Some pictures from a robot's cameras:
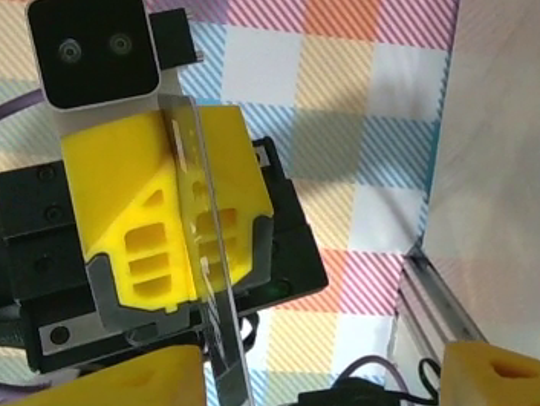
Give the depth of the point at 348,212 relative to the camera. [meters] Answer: 0.755 m
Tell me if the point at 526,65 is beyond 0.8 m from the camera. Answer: Nope
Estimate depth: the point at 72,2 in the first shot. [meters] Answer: 0.217 m
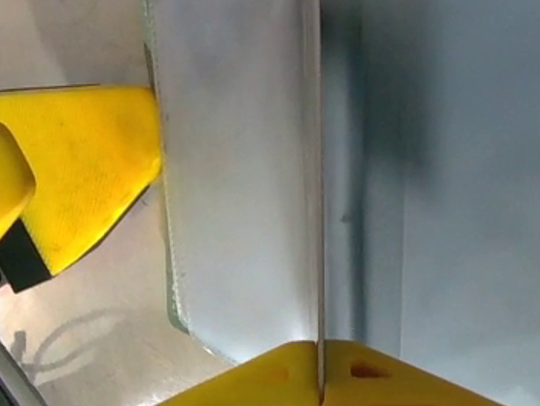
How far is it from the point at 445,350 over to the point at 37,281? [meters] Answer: 0.125 m
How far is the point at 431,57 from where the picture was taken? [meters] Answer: 0.095 m
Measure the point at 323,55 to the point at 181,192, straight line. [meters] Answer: 0.060 m
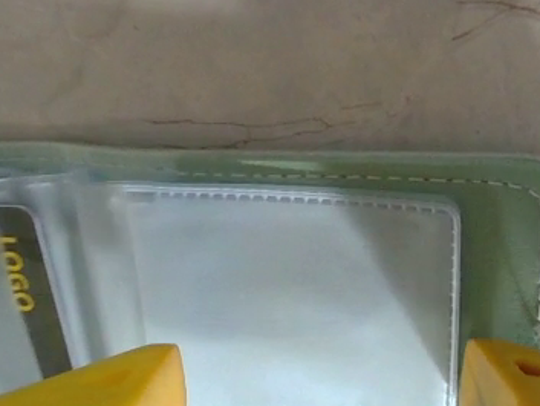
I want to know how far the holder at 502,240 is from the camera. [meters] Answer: 0.090 m
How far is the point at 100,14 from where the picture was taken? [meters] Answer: 0.098 m
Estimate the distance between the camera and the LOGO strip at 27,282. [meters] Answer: 0.117 m
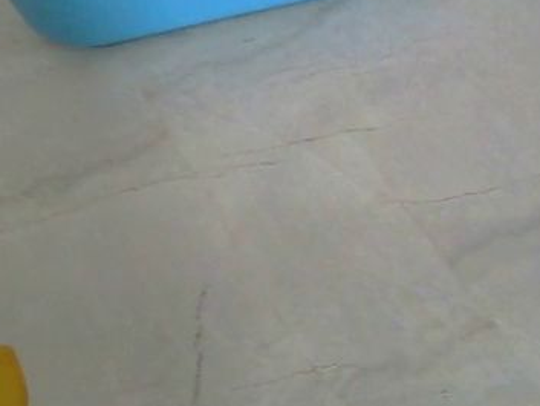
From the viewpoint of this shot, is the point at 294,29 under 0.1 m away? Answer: Nope
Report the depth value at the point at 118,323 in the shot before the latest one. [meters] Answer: 0.115 m
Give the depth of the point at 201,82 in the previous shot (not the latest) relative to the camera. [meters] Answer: 0.097 m
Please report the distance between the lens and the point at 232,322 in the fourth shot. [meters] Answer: 0.197 m
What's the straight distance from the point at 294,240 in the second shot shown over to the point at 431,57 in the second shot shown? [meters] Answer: 0.048 m
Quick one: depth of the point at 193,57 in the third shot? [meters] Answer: 0.095 m
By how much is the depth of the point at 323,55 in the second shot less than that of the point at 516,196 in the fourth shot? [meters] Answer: 0.093 m
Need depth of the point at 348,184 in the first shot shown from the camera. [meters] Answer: 0.745 m
